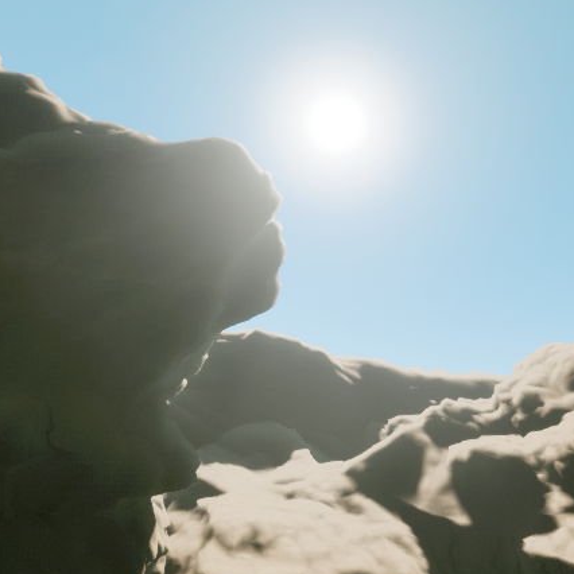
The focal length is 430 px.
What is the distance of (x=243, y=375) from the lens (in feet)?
184

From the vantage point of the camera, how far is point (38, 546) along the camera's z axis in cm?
1234

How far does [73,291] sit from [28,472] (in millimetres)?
6397

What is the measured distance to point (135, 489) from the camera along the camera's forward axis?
583 inches

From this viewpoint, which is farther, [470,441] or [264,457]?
[264,457]

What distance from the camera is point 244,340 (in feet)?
180

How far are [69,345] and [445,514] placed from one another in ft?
85.4

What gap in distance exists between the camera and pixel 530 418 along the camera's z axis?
34089 mm

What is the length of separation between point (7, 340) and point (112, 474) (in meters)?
5.96

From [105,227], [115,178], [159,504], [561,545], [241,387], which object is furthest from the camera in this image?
[241,387]

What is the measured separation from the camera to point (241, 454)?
135 ft

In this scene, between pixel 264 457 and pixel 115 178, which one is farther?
pixel 264 457

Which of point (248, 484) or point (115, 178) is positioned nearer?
point (115, 178)

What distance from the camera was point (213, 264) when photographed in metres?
20.6

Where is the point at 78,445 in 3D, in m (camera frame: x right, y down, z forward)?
(-6.59, 4.93, 14.40)

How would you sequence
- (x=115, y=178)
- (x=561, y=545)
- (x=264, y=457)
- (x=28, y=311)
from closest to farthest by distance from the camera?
(x=28, y=311), (x=115, y=178), (x=561, y=545), (x=264, y=457)

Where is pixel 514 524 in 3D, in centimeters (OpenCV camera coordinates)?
(1345, 1392, 2672)

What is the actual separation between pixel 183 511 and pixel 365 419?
35510 millimetres

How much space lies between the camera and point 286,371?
190 ft

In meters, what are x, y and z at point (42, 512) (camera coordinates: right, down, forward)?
(-7.06, 6.44, 13.36)

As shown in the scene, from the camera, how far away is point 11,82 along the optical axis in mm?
23851

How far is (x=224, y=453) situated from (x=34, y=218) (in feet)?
95.9

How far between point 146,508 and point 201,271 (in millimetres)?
9459
